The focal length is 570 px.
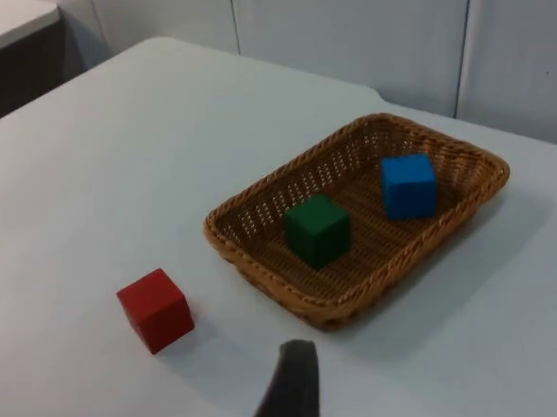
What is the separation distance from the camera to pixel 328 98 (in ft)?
2.879

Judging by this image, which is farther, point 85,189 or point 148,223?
point 85,189

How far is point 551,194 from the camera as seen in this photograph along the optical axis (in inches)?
25.85

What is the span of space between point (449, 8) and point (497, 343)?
441 mm

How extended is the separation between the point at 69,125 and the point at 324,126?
39.4cm

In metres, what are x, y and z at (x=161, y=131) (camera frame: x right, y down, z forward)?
(-0.174, -0.115, 0.853)

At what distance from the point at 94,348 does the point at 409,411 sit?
298 mm

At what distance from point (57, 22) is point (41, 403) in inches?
40.77

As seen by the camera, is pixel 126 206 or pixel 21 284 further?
pixel 126 206

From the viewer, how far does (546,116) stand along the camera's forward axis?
75.0cm

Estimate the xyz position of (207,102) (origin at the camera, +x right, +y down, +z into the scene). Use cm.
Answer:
(-11.1, -16.6, 90.3)

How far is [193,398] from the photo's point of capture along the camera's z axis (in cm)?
49.8

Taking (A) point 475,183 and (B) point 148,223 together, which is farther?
(B) point 148,223

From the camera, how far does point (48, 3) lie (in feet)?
4.230

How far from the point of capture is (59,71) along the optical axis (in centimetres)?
141.8

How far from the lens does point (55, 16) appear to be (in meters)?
1.271

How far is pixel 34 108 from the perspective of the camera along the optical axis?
943 millimetres

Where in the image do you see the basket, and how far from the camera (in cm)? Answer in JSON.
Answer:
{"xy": [255, 266], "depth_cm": 52.4}
